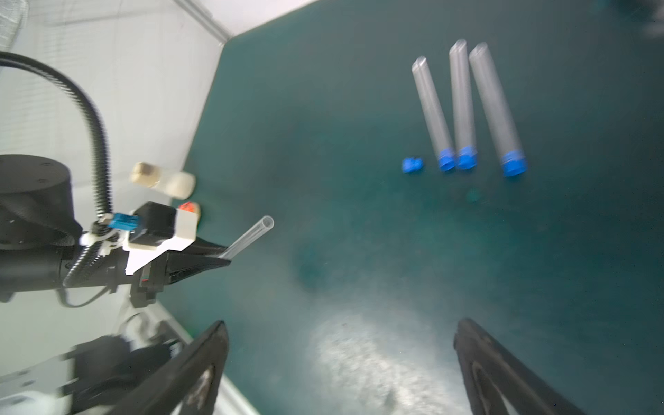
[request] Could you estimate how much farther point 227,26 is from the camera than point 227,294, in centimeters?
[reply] I'd say 27.1 cm.
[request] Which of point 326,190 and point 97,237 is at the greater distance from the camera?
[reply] Point 326,190 lies farther out.
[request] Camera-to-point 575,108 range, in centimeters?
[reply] It's 22.4 cm away.
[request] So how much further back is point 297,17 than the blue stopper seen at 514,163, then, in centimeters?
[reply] 31.1 cm.
